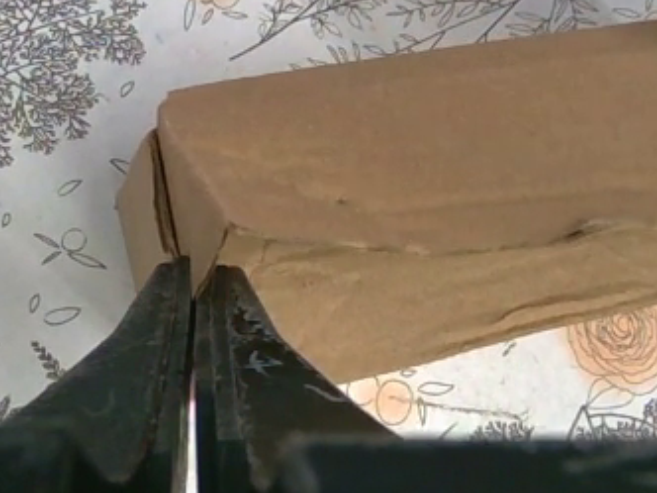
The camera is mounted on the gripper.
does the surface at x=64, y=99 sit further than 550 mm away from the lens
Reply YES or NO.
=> NO
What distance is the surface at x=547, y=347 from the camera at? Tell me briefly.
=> About 269 mm.
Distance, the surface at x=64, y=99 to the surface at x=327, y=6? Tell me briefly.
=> Around 85 mm, point to point.
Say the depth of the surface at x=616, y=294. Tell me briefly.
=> It's 167 mm away.
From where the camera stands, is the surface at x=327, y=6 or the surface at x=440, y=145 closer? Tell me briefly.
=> The surface at x=440, y=145 is nearer.
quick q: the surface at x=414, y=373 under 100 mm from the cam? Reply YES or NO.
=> NO
